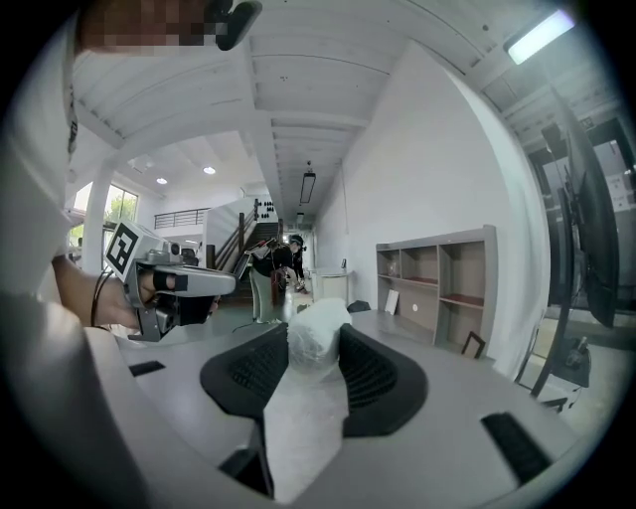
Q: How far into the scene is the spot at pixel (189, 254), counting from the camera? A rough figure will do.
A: about 246 cm
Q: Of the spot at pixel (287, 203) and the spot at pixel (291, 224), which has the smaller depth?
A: the spot at pixel (287, 203)
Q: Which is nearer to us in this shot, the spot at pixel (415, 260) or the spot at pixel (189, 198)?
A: the spot at pixel (415, 260)
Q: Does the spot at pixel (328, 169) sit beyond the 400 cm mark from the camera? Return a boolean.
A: false
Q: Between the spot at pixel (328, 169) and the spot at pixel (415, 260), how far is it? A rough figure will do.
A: about 241 cm
